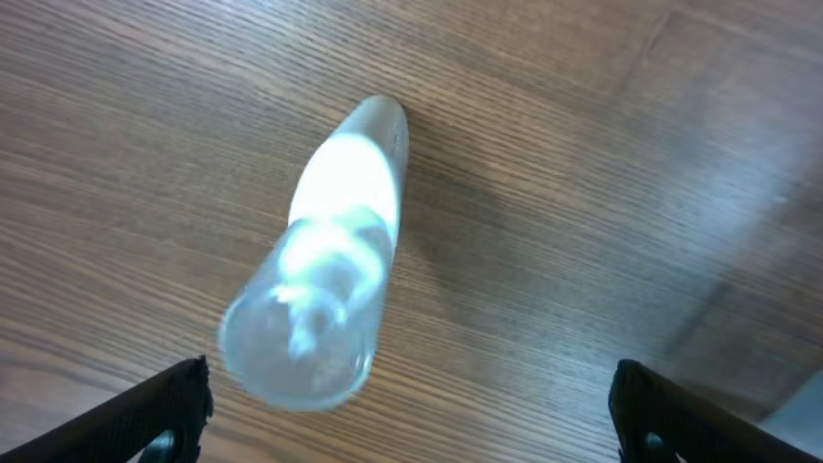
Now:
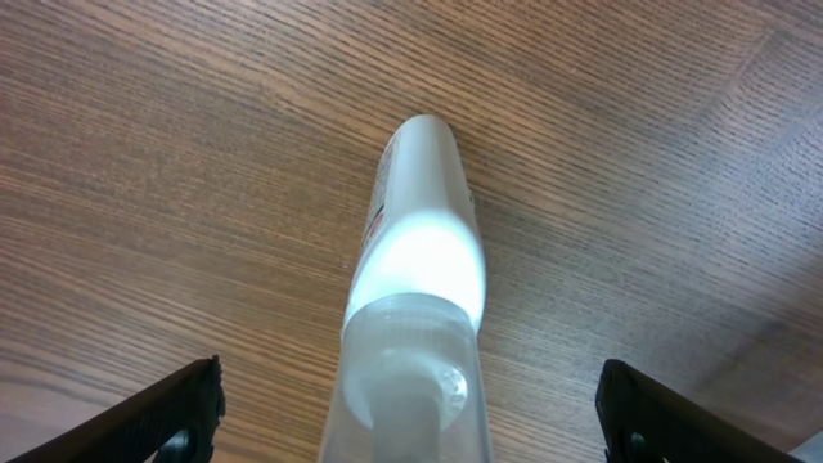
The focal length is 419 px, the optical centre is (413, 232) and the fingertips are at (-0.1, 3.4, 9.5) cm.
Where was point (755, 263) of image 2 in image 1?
[692, 225]
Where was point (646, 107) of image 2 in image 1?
[570, 83]
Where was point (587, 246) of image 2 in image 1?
[535, 213]
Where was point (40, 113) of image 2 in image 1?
[60, 111]
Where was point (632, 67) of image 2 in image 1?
[552, 48]
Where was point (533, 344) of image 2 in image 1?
[498, 313]
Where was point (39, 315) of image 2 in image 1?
[52, 299]
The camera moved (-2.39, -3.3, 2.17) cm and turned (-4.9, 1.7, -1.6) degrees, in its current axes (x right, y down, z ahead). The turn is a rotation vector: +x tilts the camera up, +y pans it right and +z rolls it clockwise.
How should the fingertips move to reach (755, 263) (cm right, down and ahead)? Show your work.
In image 1: (692, 225)
Lens distortion: small
With the camera's turn undone = (692, 225) rotated by (4.9, -1.7, 1.6) degrees = (676, 197)
Disparity in x = 676 - 755 = -79 px
Pixels from centre = 676 - 413 = 263 px
Depth = (focal length * move right - pixels from centre * move ahead) / disparity = (419 * (-2.39) - 263 * 2.17) / (-79) = (-1001.41 - 570.71) / (-79) = -1572.12 / (-79) = 19.9 cm
Right of the camera ~ 16.5 cm
Down from the camera ~ 1.5 cm
From the fingertips = (right, down, depth) - fingertips = (16.5, 1.5, 19.9) - (-0.1, 3.4, 9.5) = (16.6, -1.9, 10.4) cm
Between the fingers? no
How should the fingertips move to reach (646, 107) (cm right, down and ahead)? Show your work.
In image 1: (570, 83)
Lens distortion: small
With the camera's turn undone = (570, 83) rotated by (4.9, -1.7, 1.6) degrees = (566, 48)
Disparity in x = 566 - 646 = -80 px
Pixels from centre = 566 - 413 = 153 px
Depth = (focal length * move right - pixels from centre * move ahead) / disparity = (419 * (-2.39) - 153 * 2.17) / (-80) = (-1001.41 - 332.01) / (-80) = -1333.42 / (-80) = 16.7 cm
Right of the camera = (x - centre x) * depth / focal length = (646 - 413) * 16.7 / 419 = 9.3 cm
Down from the camera = (y - centre y) * depth / focal length = (107 - 232) * 16.7 / 419 = -5.0 cm
From the fingertips = (right, down, depth) - fingertips = (9.3, -5.0, 16.7) - (-0.1, 3.4, 9.5) = (9.4, -8.4, 7.2) cm
Between the fingers? no
